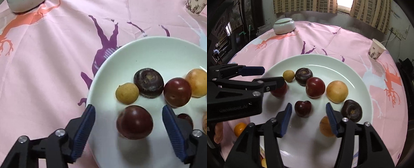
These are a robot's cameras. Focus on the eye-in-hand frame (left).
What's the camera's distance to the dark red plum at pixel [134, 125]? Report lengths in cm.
12
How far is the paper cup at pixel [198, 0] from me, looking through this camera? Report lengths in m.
0.25
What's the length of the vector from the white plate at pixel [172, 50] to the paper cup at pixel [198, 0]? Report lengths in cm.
23
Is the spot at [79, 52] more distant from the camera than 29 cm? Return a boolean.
false
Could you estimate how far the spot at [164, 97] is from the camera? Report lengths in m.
0.17
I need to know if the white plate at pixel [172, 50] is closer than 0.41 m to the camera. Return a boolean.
true
